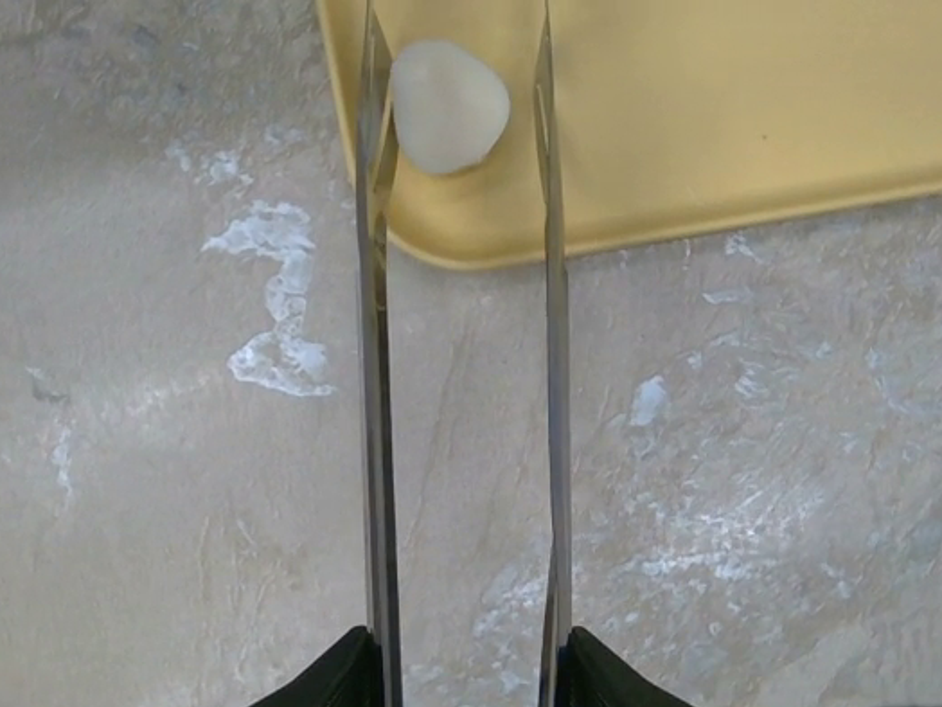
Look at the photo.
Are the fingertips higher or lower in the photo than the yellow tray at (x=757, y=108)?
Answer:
Lower.
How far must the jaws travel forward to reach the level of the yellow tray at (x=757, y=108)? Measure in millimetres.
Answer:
139 mm.
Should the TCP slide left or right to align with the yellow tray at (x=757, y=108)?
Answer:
Right.
